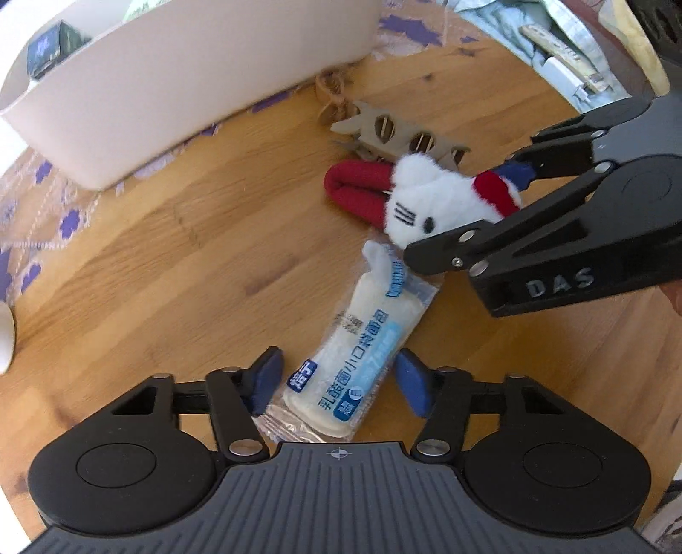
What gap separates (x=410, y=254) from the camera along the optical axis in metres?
0.13

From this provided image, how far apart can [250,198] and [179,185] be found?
5.3 cm

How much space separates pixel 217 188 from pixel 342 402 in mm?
144

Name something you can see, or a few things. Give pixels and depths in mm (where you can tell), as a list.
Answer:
- wooden table [171,277]
- sealed bread packet [362,341]: 136 mm
- plush toy [426,200]

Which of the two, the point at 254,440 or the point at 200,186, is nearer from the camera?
the point at 254,440

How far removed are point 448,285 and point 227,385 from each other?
0.12 metres

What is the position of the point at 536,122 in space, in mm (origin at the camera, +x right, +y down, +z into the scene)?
(148, -130, 190)

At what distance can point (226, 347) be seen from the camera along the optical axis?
0.15 metres

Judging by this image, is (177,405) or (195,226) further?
(195,226)

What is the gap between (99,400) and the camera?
0.14 metres

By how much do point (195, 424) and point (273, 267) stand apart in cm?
9.6

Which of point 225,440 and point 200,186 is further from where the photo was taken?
point 200,186

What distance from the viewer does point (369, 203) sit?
6.20 inches

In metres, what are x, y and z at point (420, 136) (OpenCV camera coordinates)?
(0.041, -0.086, 0.162)

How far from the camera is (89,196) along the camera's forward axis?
0.17 metres

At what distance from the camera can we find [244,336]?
0.516 ft

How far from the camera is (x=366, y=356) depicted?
0.440 ft

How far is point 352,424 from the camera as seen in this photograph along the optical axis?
129 millimetres
